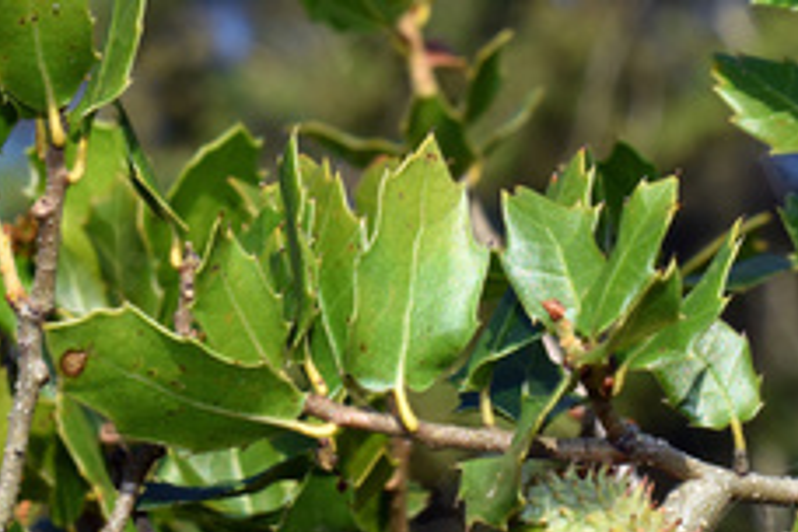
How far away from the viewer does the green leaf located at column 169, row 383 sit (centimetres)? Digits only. 15.6
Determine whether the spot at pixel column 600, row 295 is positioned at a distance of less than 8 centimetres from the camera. no
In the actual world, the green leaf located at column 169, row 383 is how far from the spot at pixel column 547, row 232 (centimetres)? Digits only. 3.0
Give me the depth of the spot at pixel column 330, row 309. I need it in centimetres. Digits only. 16.5
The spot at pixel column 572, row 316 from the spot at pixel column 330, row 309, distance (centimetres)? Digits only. 1.7
